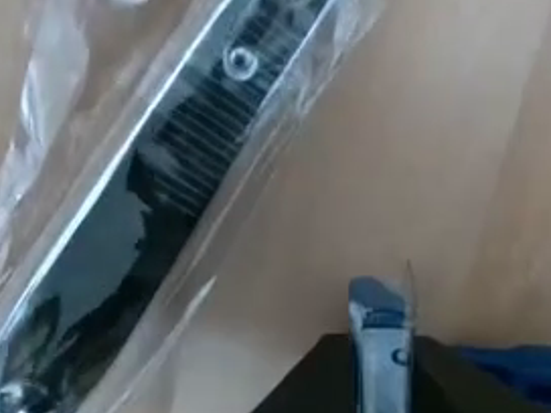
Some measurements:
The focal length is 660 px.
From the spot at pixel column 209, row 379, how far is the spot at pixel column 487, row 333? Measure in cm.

Roughly 4.9 centimetres.

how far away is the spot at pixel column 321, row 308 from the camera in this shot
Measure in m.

The camera is 0.106 metres from the spot at pixel column 321, row 308.

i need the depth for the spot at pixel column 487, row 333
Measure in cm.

Looks like 11.2 centimetres.

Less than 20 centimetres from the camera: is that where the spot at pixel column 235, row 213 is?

Yep

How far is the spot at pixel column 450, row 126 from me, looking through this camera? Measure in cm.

Depth: 10.0 centimetres.

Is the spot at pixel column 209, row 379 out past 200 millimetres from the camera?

Nope

